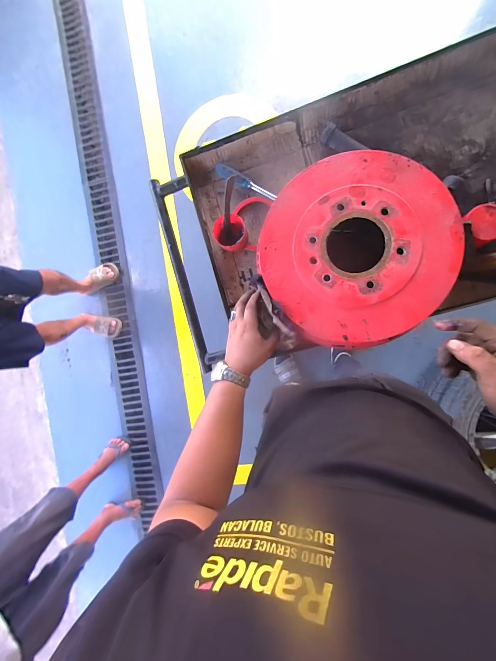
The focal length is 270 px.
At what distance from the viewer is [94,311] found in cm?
159.8

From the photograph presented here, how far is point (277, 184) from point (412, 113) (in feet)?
0.918

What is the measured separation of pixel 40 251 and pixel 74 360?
29.07 inches

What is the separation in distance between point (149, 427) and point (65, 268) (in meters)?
1.232

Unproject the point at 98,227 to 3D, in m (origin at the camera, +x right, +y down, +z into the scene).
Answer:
(-0.863, -0.591, 1.531)

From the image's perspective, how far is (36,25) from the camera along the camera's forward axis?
146.3 centimetres

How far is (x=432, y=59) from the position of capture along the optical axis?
481mm

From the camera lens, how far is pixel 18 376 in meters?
1.717

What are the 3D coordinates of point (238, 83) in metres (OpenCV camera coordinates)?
(-0.048, -1.253, 1.351)

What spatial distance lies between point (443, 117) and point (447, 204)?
0.233 metres

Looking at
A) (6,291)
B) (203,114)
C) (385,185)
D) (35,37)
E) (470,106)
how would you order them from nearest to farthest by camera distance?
(385,185)
(470,106)
(6,291)
(203,114)
(35,37)

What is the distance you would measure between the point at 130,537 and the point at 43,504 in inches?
17.87

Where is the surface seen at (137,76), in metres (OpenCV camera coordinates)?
(-0.584, -1.336, 1.399)

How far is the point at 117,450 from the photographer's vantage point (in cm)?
149.7

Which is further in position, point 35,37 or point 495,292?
point 35,37

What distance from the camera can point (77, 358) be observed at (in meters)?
1.663

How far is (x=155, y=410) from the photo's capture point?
5.106ft

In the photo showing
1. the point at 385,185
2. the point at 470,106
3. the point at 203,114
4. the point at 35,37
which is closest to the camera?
the point at 385,185

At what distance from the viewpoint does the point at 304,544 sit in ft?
0.630

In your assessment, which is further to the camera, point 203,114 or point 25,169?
point 25,169

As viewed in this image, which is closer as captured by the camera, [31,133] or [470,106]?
[470,106]

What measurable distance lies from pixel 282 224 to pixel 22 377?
6.733ft

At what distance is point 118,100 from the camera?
4.839ft
